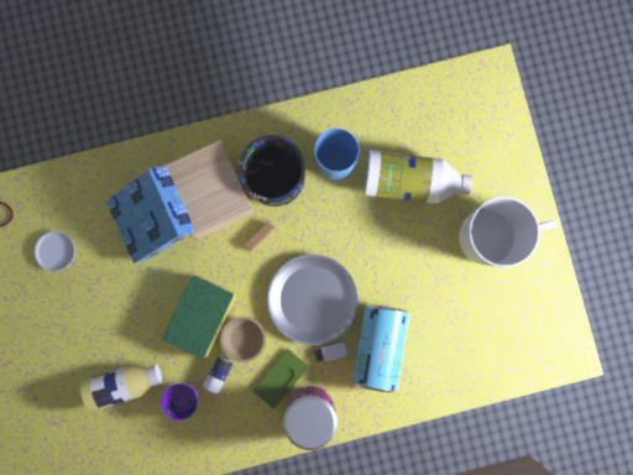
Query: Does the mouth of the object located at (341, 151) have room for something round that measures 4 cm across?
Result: Yes
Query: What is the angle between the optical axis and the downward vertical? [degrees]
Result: 4
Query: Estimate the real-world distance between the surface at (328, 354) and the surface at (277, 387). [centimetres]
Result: 9
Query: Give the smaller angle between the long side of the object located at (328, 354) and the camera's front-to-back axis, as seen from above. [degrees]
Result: 76
